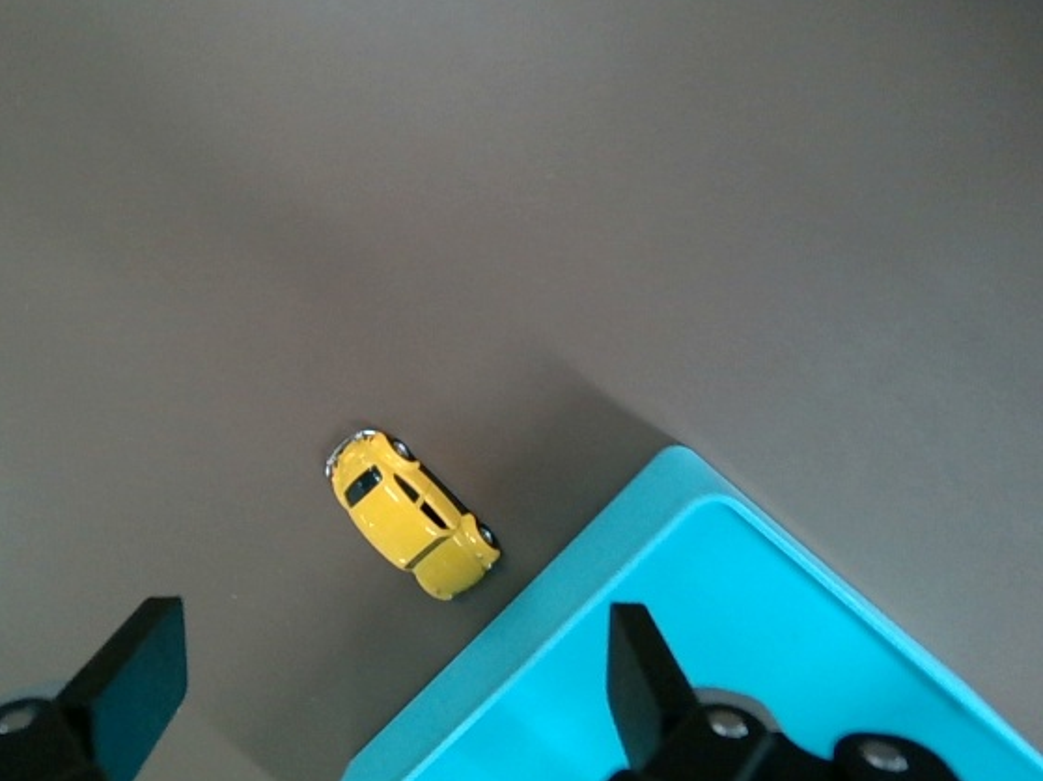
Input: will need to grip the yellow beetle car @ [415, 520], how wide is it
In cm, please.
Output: 4.8 centimetres.
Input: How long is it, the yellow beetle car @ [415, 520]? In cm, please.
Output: 10.8 centimetres.
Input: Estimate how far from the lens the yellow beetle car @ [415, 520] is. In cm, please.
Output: 38.6 centimetres.
